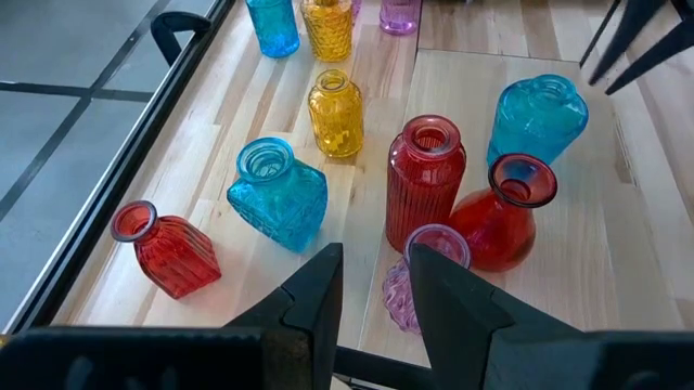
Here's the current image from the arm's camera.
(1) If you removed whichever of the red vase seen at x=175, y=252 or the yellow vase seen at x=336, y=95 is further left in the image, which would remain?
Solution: the yellow vase
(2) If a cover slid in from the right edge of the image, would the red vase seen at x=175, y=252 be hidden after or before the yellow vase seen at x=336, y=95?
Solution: after
